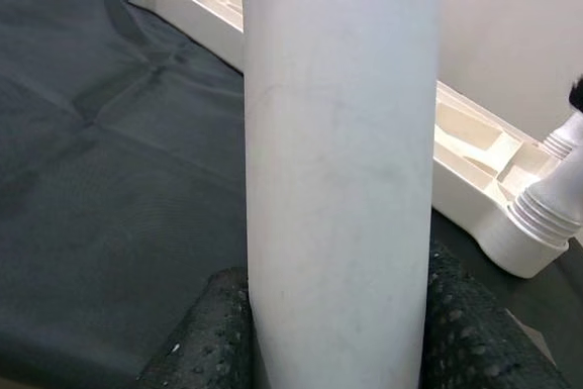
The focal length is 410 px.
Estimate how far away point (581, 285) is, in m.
0.425
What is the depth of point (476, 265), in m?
0.362
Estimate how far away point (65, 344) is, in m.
0.166
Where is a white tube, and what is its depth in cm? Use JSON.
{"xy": [341, 73], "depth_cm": 6.5}
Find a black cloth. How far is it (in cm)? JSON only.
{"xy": [109, 169], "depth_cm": 25.2}
